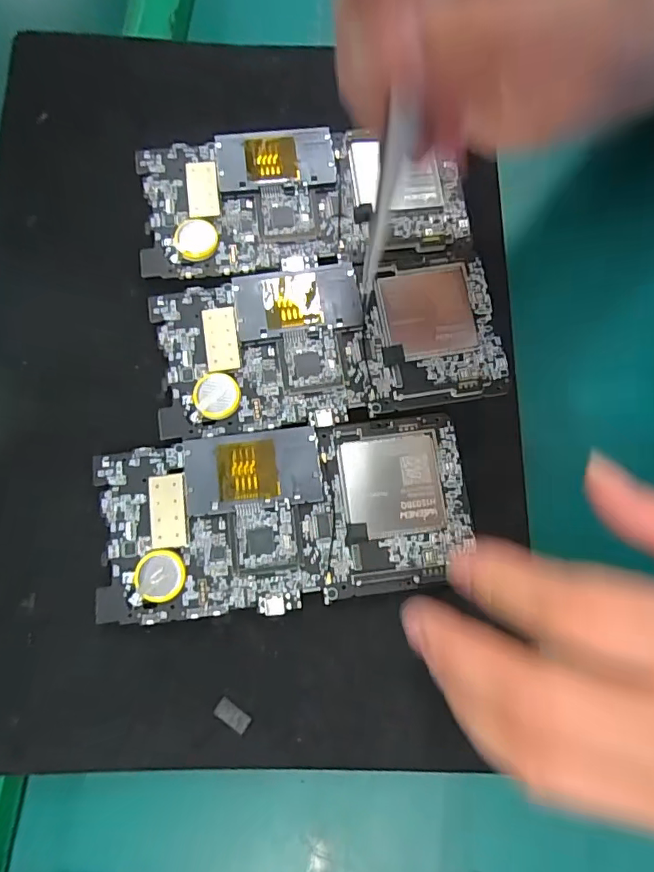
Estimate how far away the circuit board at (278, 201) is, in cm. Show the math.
Opposite edges: (147, 214), (459, 183)
Actual size ~ 15.2 cm
Apparent size = sqrt((459 - 147)**2 + (214 - 183)**2) = 314 px
Focal length ~ 510 px
Distance = focal length * actual size / apparent size = 510 * 15.2 / 314 = 24.7 cm
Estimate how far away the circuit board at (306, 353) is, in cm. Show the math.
Opposite edges: (163, 380), (504, 346)
Actual size ~ 15.7 cm
Apparent size = sqrt((504 - 163)**2 + (380 - 346)**2) = 343 px
Distance = focal length * actual size / apparent size = 510 * 15.7 / 343 = 23.3 cm
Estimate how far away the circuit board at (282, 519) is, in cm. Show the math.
Opposite edges: (105, 550), (470, 507)
Actual size ~ 15.5 cm
Apparent size = sqrt((470 - 105)**2 + (550 - 507)**2) = 368 px
Distance = focal length * actual size / apparent size = 510 * 15.5 / 368 = 21.5 cm
